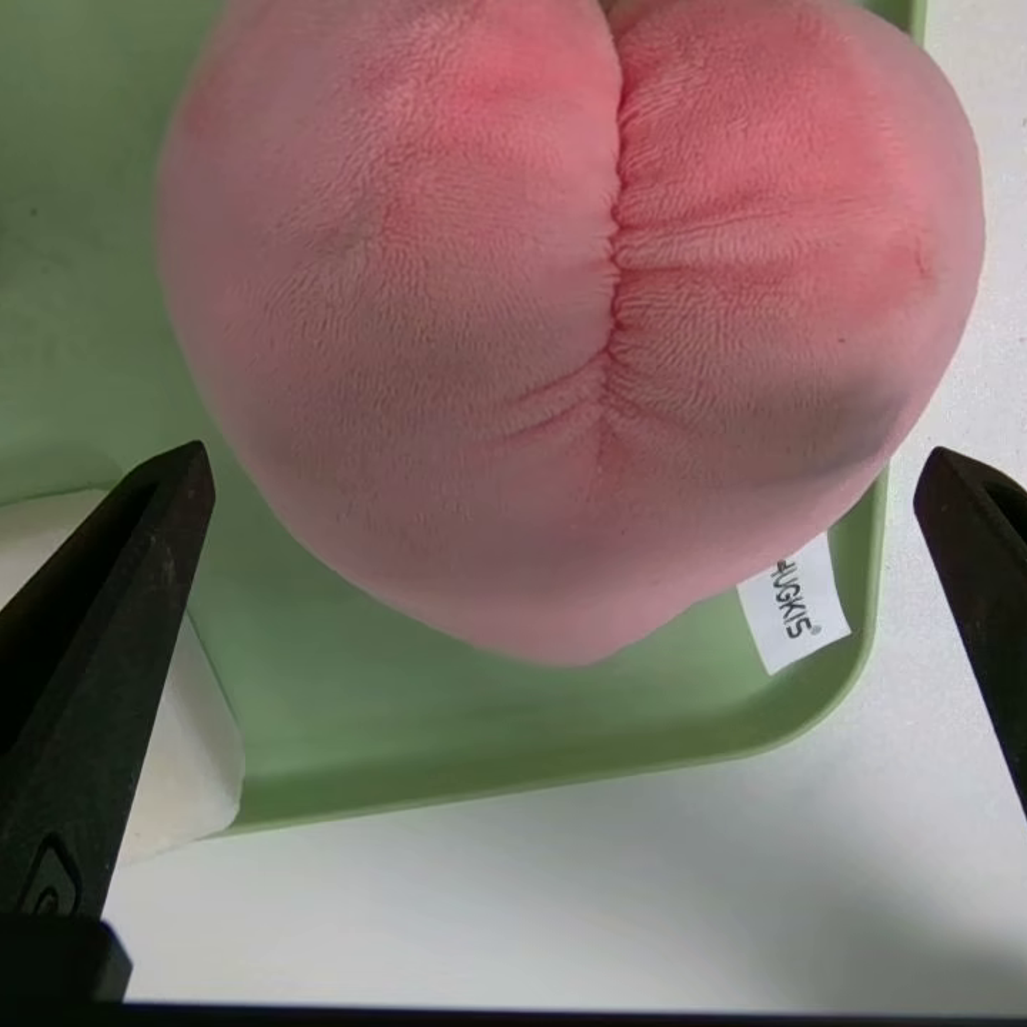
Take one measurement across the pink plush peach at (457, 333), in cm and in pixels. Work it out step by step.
Actual span ≈ 11.0 cm
Edge pixels: (177, 333), (962, 333)
Span in the image = 962 - 177 = 785 px
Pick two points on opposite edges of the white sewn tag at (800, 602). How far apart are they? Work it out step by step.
Actual span ≈ 2.3 cm
Edge pixels: (749, 624), (836, 588)
Span in the image = √((836 - 749)² + (624 - 588)²) = 94 px
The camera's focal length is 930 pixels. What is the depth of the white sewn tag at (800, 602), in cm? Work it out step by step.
Depth = focal length × actual span / span in the image = 930 × 2.3 / 94 = 22.8 cm
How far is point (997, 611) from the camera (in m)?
0.10
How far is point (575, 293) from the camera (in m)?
0.11
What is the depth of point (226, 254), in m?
0.12
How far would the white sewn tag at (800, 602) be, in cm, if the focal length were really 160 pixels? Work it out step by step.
Depth = focal length × actual span / span in the image = 160 × 2.3 / 94 = 3.9 cm
